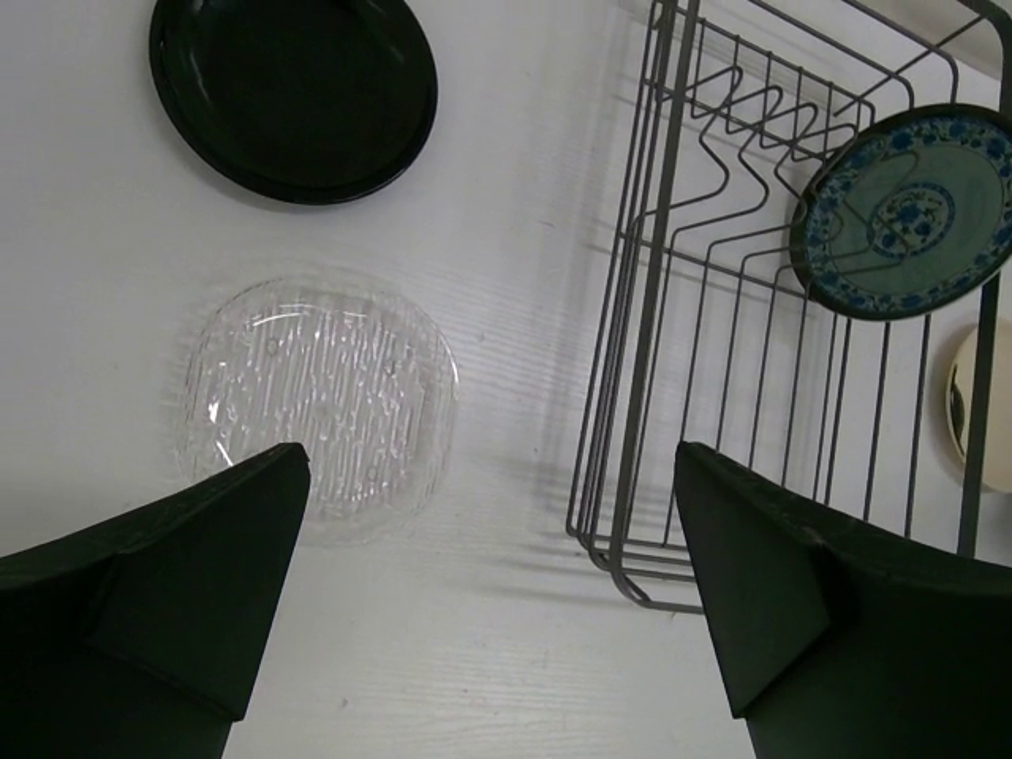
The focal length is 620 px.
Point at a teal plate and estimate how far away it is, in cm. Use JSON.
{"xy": [902, 228], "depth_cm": 41.0}
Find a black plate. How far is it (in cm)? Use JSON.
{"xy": [304, 98], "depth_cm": 34.2}
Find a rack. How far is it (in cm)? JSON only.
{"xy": [718, 354], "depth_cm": 44.0}
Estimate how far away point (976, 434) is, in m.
0.389
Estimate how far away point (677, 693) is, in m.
0.423
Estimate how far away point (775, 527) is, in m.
0.094
